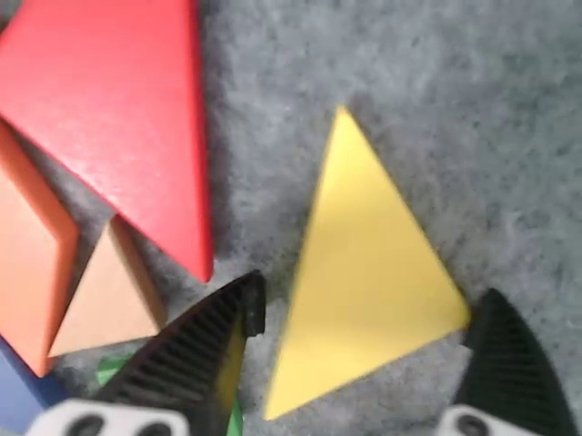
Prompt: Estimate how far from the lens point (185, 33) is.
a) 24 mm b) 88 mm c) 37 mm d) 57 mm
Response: b) 88 mm

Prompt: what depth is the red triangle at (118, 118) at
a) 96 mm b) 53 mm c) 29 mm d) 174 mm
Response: a) 96 mm

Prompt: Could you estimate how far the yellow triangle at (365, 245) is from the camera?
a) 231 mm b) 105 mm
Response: b) 105 mm

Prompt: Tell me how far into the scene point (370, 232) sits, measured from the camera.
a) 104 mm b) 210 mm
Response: a) 104 mm

